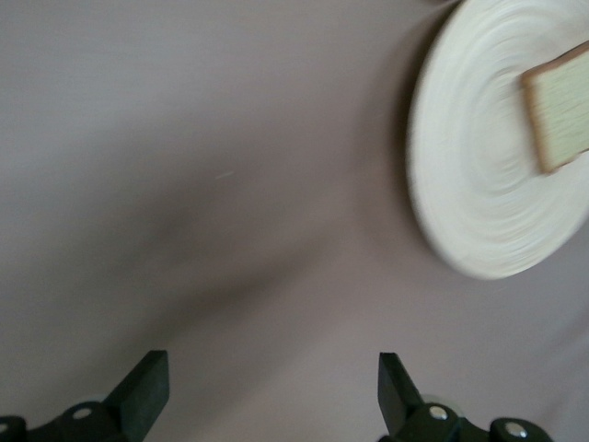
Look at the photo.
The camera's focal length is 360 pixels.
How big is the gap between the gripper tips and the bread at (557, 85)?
38.3 cm

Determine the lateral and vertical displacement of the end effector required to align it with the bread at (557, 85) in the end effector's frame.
right 26.7 cm, then up 18.4 cm

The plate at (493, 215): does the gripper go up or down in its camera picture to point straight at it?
up

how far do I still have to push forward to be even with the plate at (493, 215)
23.5 cm

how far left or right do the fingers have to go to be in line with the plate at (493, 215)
right 22.8 cm

